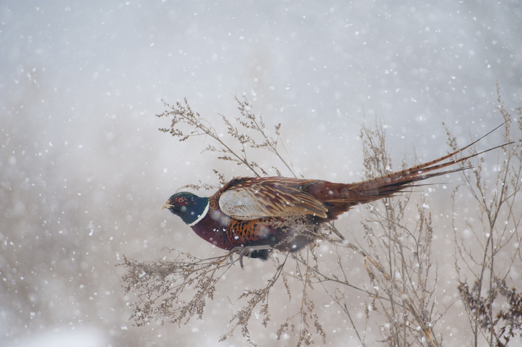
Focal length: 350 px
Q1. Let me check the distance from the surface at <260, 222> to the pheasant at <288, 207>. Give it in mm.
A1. about 73 millimetres

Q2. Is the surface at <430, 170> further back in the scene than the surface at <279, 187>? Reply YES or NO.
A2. NO

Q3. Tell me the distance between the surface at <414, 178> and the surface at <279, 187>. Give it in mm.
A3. about 303 millimetres

